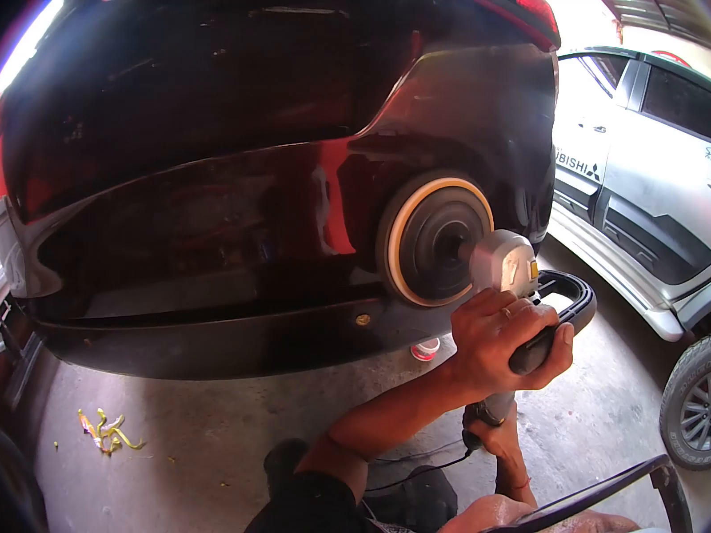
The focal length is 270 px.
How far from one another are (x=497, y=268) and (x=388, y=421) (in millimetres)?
206

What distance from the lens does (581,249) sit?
1.383 metres

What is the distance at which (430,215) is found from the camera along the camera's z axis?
1.026ft

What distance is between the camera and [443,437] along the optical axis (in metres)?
0.844

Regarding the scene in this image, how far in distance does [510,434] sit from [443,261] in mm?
282

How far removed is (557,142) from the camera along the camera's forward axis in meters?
1.343

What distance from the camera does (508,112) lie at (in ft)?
1.119

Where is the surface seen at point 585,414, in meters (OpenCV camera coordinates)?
(1.099, 0.719, 0.808)

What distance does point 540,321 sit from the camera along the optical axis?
0.158 m

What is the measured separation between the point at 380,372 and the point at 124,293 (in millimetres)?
1343

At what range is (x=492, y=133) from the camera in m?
0.339

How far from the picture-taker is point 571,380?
997 mm

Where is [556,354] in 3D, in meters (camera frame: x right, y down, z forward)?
(0.149, 0.066, 0.156)

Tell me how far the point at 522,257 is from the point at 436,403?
0.564ft

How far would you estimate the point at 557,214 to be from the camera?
1.556 m

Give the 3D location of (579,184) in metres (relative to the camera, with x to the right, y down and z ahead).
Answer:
(1.365, -0.523, 1.205)
